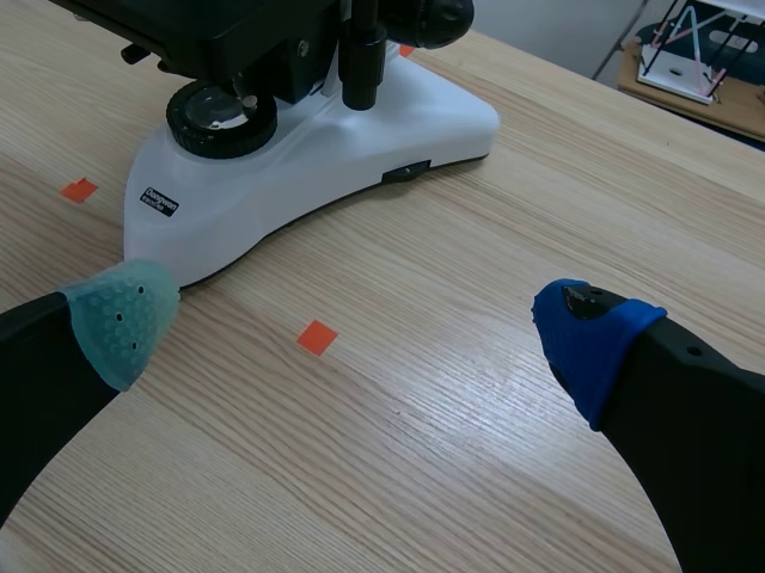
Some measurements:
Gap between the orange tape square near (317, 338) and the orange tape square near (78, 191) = 195 mm
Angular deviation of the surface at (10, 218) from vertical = 90 deg
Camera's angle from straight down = 30 deg
